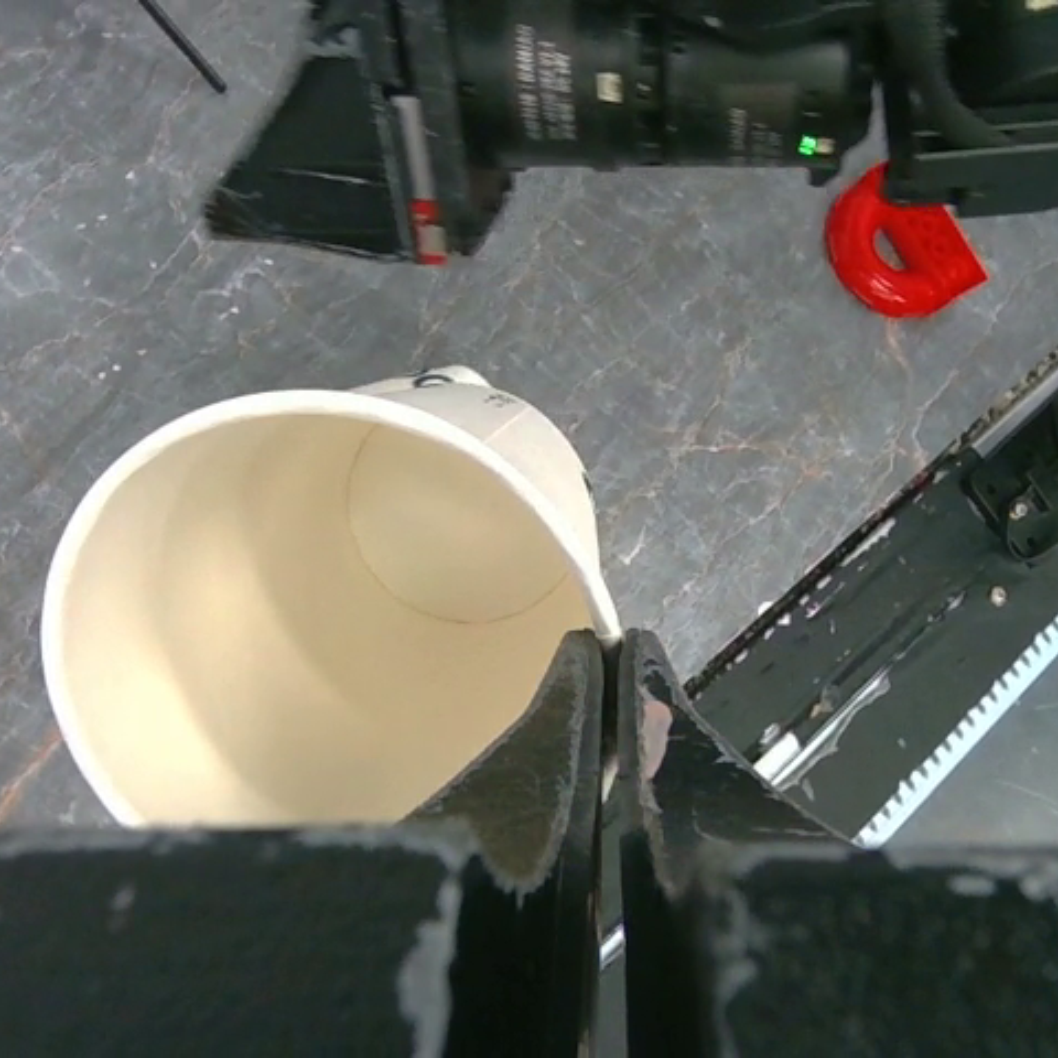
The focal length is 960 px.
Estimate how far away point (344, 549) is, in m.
0.202
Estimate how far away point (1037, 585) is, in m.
0.574
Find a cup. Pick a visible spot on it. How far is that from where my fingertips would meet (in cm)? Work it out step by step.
Where the fingertips would meet: at (613, 651), depth ≈ 14.9 cm
Cup: at (320, 583), depth ≈ 19.4 cm
Ahead = object depth - fingertip depth = 19.4 - 14.9 = 4.5 cm
Right of the fingertips ≈ -6.0 cm
Down from the fingertips ≈ -0.8 cm
Straight-line distance = sqrt(ahead^2 + right^2 + down^2) = sqrt(4.5^2 + (-6.0)^2 + (-0.8)^2) = 7.5 cm
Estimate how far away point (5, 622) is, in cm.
41.1
